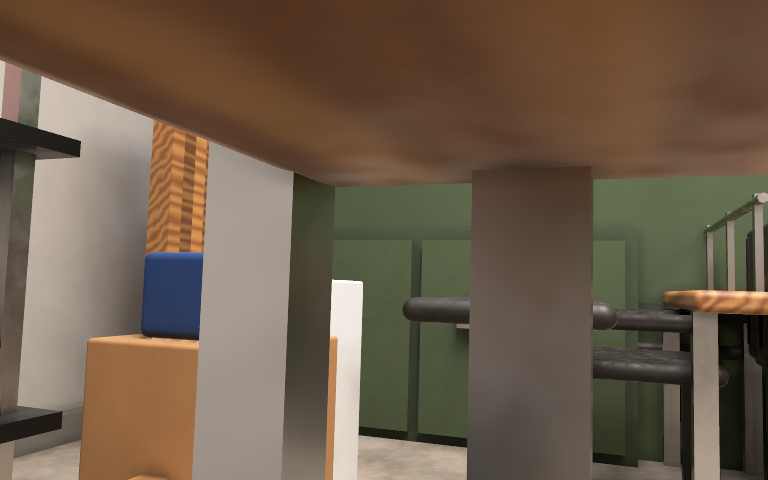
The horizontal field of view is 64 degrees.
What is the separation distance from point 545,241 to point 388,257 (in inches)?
104.10

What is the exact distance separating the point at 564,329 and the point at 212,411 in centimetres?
12.6

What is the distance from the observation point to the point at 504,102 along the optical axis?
0.412ft

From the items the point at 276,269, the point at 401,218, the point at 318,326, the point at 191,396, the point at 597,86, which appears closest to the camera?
the point at 597,86

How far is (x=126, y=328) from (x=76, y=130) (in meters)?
0.954

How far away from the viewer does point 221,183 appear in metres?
0.229

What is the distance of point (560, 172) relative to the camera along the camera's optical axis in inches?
7.40

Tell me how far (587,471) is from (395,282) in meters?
2.634

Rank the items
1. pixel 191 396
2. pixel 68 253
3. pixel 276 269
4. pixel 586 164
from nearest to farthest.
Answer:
pixel 586 164 < pixel 276 269 < pixel 191 396 < pixel 68 253

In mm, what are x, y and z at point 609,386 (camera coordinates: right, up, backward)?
(902, -586, -2472)

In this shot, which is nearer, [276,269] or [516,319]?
[516,319]

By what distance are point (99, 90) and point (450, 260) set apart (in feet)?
8.640

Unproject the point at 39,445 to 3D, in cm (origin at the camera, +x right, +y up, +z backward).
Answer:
(-135.5, -80.8, -243.1)

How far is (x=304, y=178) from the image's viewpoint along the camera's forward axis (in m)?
0.227

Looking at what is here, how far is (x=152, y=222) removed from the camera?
7.851ft

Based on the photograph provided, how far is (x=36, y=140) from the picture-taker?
1030 millimetres

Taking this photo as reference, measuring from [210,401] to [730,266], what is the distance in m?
2.203

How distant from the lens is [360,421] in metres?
2.811

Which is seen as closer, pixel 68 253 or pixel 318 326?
pixel 318 326

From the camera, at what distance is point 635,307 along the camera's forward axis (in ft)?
8.205

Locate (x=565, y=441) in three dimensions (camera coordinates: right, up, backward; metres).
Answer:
(0.053, -0.059, -0.181)

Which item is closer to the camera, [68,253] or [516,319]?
[516,319]

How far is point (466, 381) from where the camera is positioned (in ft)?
8.742
